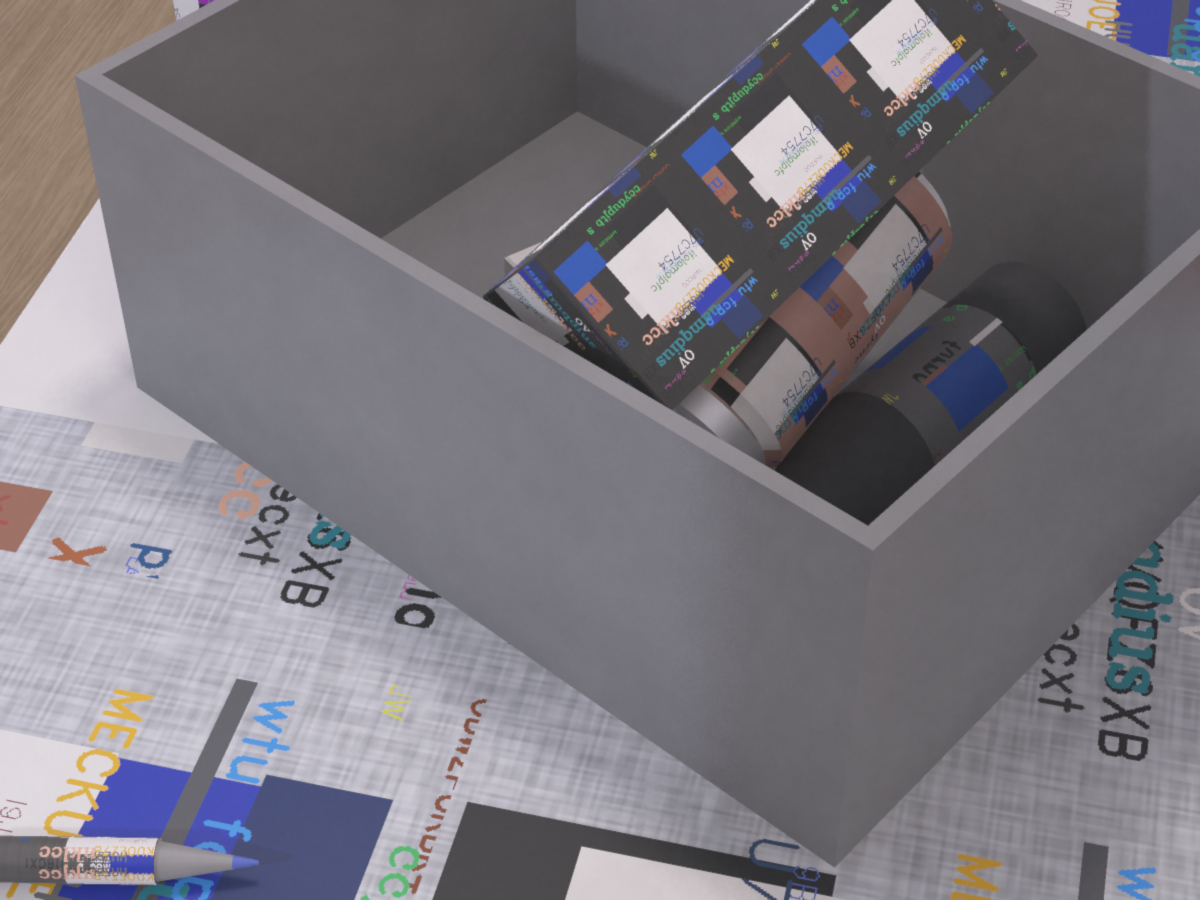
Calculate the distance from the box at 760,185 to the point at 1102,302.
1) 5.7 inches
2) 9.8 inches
2) 9.8 inches
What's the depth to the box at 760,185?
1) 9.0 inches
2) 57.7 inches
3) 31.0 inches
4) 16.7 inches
3) 31.0 inches
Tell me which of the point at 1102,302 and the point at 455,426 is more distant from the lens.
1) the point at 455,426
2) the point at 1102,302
2) the point at 1102,302
